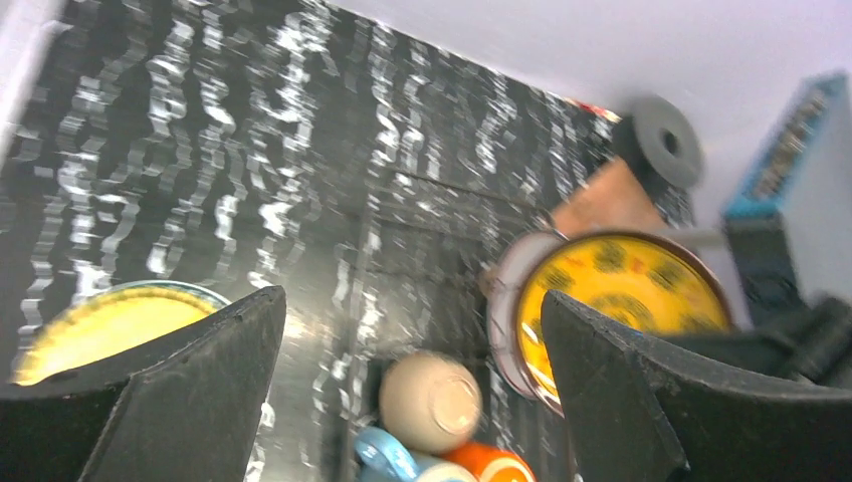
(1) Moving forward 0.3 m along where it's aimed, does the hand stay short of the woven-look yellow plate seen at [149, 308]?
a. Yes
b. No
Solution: b.
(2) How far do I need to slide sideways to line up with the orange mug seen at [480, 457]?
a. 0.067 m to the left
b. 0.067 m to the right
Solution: b.
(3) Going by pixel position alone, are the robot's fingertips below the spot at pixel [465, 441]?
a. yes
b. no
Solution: b.
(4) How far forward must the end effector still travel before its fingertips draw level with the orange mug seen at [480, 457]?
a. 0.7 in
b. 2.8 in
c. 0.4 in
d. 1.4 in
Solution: d.
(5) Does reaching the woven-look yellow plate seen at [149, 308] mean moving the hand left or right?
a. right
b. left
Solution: b.
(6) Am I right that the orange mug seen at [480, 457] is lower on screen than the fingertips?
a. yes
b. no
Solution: a.
